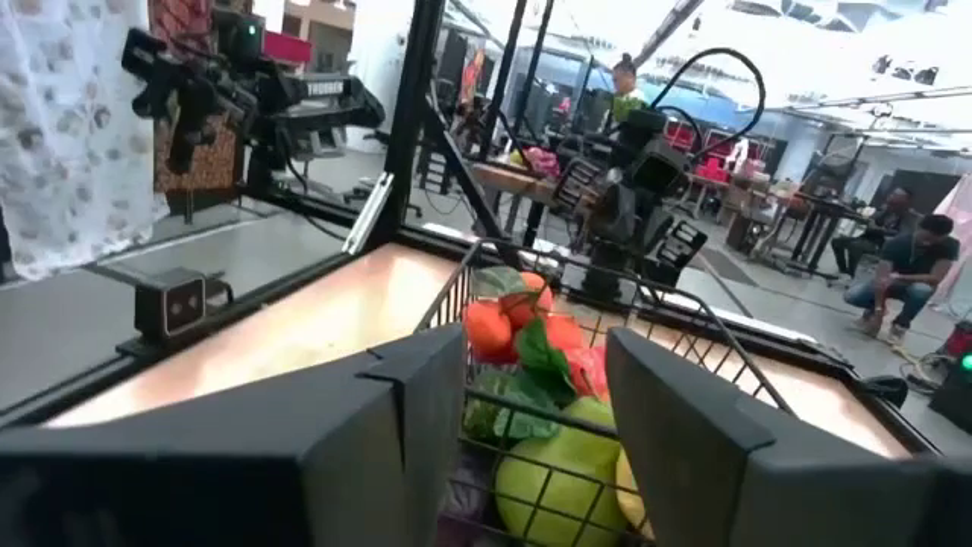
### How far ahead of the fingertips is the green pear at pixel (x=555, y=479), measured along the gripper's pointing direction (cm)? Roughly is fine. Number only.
12

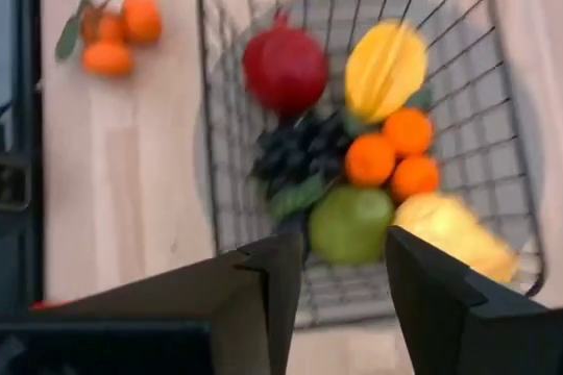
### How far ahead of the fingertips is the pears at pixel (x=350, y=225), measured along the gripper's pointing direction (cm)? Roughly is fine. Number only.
16

